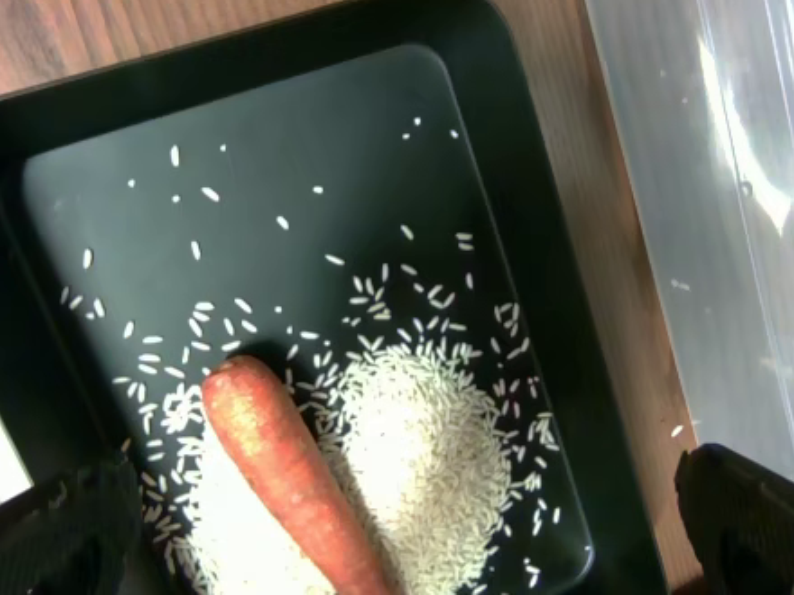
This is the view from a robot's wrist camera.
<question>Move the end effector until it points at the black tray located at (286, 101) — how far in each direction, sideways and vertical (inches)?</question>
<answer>left by 1.7 in; up by 1.3 in</answer>
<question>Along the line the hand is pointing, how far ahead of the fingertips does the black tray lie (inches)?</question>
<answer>5.9 in</answer>
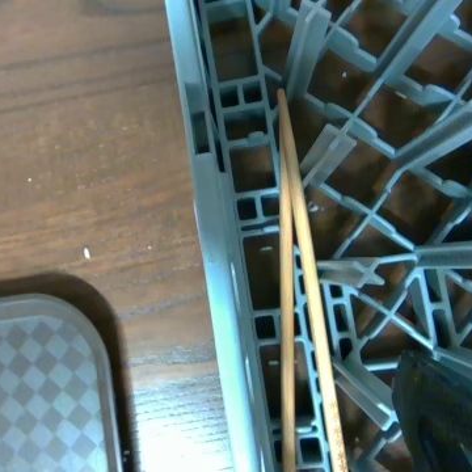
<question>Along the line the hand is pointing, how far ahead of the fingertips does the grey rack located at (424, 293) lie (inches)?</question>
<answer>4.7 in</answer>
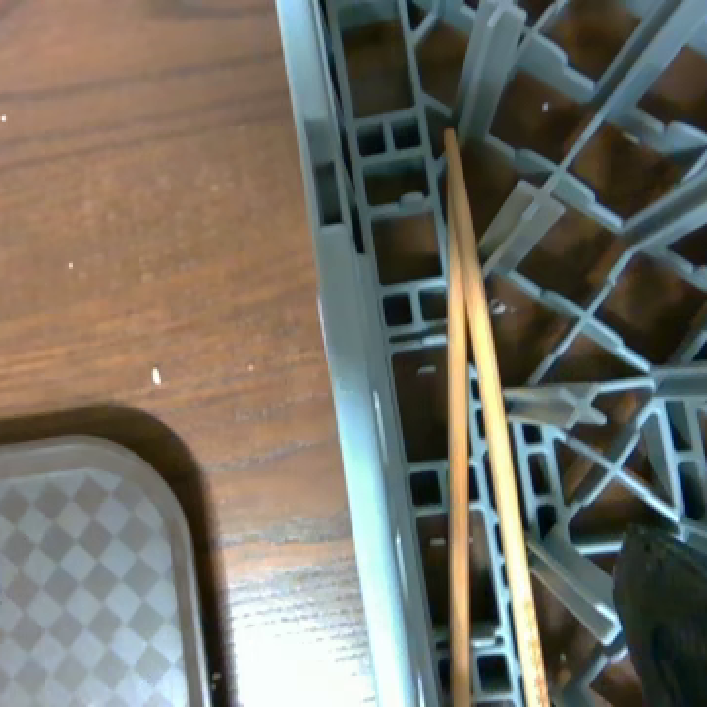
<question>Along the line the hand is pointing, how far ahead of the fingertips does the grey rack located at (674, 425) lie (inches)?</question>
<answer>4.9 in</answer>
